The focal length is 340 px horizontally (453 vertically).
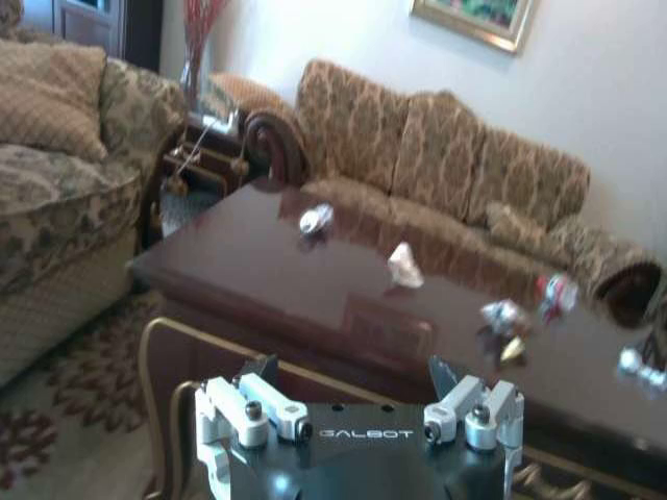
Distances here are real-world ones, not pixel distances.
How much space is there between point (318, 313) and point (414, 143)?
6.009 ft

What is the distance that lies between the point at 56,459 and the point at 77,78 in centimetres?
92.4

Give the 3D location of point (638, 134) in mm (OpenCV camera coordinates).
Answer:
(2154, -632, 2422)

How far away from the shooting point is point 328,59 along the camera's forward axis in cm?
249.1

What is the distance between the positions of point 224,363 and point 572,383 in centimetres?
72.8

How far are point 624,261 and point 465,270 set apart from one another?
1.19 m

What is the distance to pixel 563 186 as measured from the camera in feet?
7.33

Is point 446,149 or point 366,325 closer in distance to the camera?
point 366,325

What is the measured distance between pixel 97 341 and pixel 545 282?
1.59 metres

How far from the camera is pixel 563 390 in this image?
676 mm

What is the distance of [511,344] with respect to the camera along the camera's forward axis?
74.7 cm

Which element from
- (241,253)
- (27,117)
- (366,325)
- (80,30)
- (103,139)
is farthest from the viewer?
(80,30)

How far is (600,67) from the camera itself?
7.736ft

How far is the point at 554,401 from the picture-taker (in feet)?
2.07

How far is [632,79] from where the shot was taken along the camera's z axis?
2356 millimetres

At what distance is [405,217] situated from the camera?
1781 millimetres

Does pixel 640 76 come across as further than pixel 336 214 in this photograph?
Yes

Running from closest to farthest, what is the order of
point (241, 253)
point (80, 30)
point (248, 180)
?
point (241, 253), point (248, 180), point (80, 30)

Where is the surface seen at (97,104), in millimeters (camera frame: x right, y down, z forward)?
(-868, -397, 1203)

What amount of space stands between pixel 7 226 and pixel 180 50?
2.16 m

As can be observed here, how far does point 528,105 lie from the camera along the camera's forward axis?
96.31 inches

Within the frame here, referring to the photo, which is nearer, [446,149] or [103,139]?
[103,139]

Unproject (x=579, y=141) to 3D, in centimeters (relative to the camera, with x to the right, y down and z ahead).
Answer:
(176.6, -61.0, 246.3)
